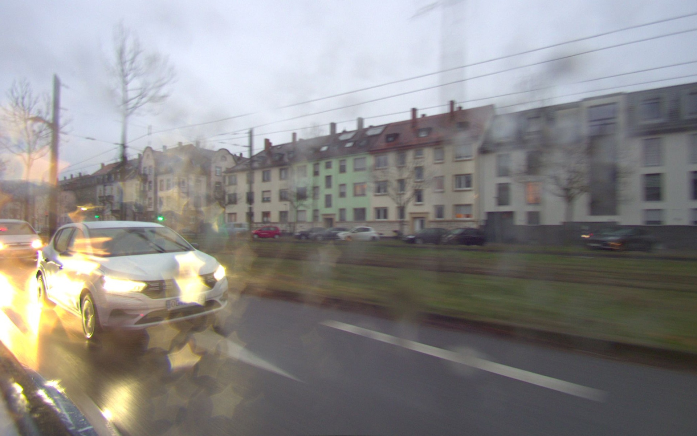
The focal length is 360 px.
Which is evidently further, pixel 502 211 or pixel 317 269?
pixel 502 211

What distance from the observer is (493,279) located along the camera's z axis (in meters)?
7.98

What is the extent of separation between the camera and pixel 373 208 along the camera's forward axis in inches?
1751

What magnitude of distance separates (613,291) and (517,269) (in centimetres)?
381

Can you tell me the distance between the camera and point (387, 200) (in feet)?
142

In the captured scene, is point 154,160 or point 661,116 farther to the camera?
point 154,160

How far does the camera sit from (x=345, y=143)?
163ft

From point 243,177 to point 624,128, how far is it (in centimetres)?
4931

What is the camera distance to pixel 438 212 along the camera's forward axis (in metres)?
39.9

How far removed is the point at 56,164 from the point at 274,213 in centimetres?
3725

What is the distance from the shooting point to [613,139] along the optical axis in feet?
101

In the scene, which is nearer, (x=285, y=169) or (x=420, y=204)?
(x=420, y=204)

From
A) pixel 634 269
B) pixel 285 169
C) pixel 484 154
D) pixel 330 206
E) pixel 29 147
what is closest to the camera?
pixel 634 269

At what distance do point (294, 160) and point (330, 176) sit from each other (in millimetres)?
7266

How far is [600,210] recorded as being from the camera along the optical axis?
103 feet

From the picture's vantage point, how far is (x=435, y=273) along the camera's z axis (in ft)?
29.1

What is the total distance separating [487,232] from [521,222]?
3.33 metres

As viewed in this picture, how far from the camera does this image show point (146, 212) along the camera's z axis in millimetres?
77199

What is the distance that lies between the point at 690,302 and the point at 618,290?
4.05 feet

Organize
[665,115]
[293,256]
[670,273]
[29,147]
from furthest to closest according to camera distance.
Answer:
[665,115] > [29,147] > [293,256] > [670,273]

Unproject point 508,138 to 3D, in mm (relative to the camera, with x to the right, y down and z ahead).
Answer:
(16379, -7540, 35985)

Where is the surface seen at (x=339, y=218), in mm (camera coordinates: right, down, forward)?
(-450, 204, 47581)

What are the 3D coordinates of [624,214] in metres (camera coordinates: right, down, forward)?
(23.41, -0.14, 30.15)
